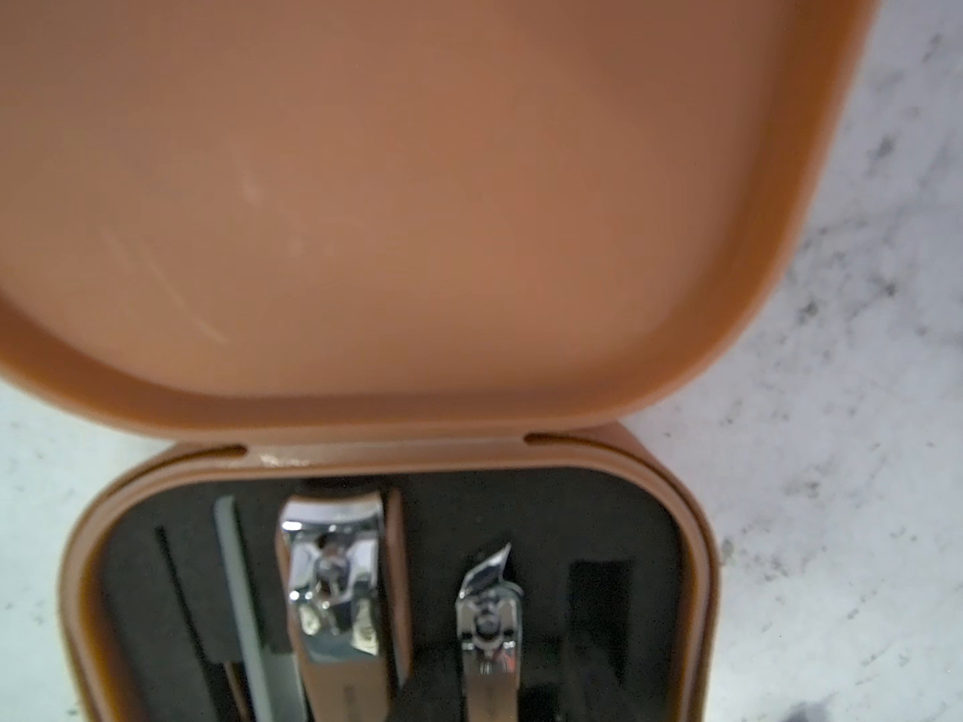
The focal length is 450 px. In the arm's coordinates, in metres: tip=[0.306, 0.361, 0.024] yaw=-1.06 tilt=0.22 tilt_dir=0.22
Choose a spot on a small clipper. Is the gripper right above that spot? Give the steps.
Small clipper: at (487, 661)
Spot straight below the gripper: (510, 652)
Offset right in the picture: about -0.004 m
Offset up in the picture: about 0.009 m
Picture right, in the arm's axes = (cos(yaw), sin(yaw)) = (cos(-1.06), sin(-1.06)) = (0.489, -0.872)
Picture up, in the arm's axes = (-sin(yaw), cos(yaw)) = (0.872, 0.489)
Move = offset right * picture right + offset up * picture up = -0.004 * (0.489, -0.872) + 0.009 * (0.872, 0.489) = (0.006, 0.008) m
Target = tip + move = (0.306, 0.361) + (0.006, 0.008) = (0.312, 0.369) m
Distance to move = sqrt(0.006^2 + 0.008^2) = 0.010 m
Lined up (within 0.02 m)? 0.010 < 0.02, so yes
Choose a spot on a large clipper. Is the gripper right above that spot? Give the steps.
Large clipper: at (346, 627)
Spot straight below the gripper: (510, 652)
Offset right in the picture: about -0.027 m
Offset up in the picture: about 0.021 m
Picture right, in the arm's axes = (cos(yaw), sin(yaw)) = (cos(-1.06), sin(-1.06)) = (0.489, -0.872)
Picture up, in the arm's axes = (-sin(yaw), cos(yaw)) = (0.872, 0.489)
Move = offset right * picture right + offset up * picture up = -0.027 * (0.489, -0.872) + 0.021 * (0.872, 0.489) = (0.005, 0.034) m
Target = tip + move = (0.306, 0.361) + (0.005, 0.034) = (0.311, 0.395) m
Distance to move = sqrt(0.005^2 + 0.034^2) = 0.034 m
Lined up (within 0.02 m)? 0.034 >= 0.02, so no
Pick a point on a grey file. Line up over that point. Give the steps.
Grey file: at (247, 612)
Spot straight below the gripper: (510, 652)
Offset right in the picture: about -0.046 m
Offset up in the picture: about 0.020 m
Picture right, in the arm's axes = (cos(yaw), sin(yaw)) = (cos(-1.06), sin(-1.06)) = (0.489, -0.872)
Picture up, in the arm's axes = (-sin(yaw), cos(yaw)) = (0.872, 0.489)
Move = offset right * picture right + offset up * picture up = -0.046 * (0.489, -0.872) + 0.020 * (0.872, 0.489) = (-0.005, 0.050) m
Target = tip + move = (0.306, 0.361) + (-0.005, 0.050) = (0.301, 0.411) m
Distance to move = sqrt((-0.005)^2 + 0.050^2) = 0.050 m
Lined up already (within 0.02 m)? 0.050 >= 0.02, so no
